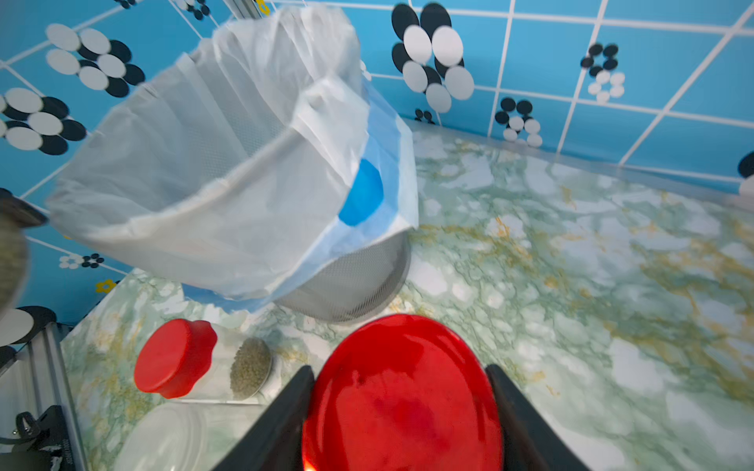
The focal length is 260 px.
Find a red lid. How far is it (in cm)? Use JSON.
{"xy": [174, 360], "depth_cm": 25.6}
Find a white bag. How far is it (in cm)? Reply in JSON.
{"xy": [169, 156], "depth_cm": 25.5}
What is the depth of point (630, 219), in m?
0.34
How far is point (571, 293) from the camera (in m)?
0.31
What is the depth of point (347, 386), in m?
0.08
